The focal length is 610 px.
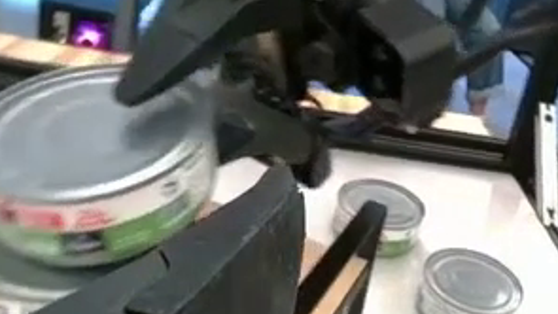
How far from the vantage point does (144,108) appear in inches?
10.29

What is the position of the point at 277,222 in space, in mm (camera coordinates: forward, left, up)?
(91, 0, -9)

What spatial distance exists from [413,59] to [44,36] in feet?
7.179

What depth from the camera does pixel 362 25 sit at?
284mm

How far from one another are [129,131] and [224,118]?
64 mm

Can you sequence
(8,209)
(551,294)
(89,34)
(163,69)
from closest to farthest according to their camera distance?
1. (8,209)
2. (163,69)
3. (551,294)
4. (89,34)

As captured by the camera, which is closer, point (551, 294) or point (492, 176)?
point (551, 294)

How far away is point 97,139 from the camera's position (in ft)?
0.801

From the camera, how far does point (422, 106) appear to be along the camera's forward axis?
0.967 ft

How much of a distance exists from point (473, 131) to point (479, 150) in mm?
62

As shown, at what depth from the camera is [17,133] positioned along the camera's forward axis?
24.2cm

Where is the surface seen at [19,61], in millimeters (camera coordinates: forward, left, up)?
(802, 302, 117)

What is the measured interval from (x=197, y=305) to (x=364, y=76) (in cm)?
24.7

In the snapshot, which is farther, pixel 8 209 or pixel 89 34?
pixel 89 34

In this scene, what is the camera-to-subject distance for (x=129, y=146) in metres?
0.242

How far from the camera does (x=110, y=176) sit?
0.228m

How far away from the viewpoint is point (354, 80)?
310 mm

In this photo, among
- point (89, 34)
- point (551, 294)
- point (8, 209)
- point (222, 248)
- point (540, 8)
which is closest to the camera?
point (222, 248)

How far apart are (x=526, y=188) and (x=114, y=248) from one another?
628mm

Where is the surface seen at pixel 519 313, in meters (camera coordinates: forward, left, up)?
(0.529, -0.213, -0.141)

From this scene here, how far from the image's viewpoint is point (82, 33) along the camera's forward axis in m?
2.216

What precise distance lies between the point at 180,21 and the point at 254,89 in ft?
0.222

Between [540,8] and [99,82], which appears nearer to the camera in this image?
[99,82]
